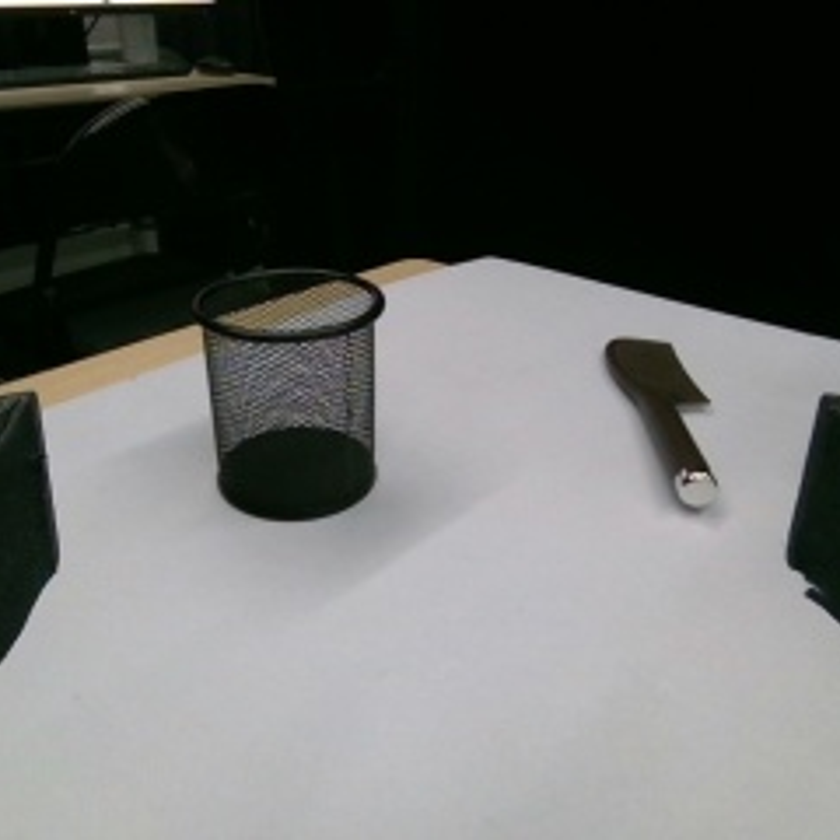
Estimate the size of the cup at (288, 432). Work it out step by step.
Physical size ≈ 12.7 cm
Edges: (288, 271), (288, 519)
Size in pixels = 519 − 271 = 248 px
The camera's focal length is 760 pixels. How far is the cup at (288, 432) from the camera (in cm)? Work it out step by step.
Distance from the camera = focal length × physical size / size in pixels = 760 × 12.7 / 248 = 38.9 cm
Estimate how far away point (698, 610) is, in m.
0.314
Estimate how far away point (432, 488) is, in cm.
39.4
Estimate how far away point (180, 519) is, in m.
0.370
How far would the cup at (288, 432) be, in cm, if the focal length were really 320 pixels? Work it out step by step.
Distance from the camera = focal length × physical size / size in pixels = 320 × 12.7 / 248 = 16.4 cm
